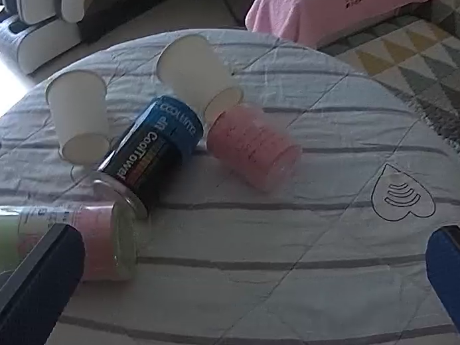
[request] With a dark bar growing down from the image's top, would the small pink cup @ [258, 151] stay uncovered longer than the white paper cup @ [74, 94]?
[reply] Yes
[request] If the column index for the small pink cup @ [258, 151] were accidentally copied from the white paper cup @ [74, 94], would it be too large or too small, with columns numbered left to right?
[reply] Too small
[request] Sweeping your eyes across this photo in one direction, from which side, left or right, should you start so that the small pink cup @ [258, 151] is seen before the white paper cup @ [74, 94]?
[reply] Right
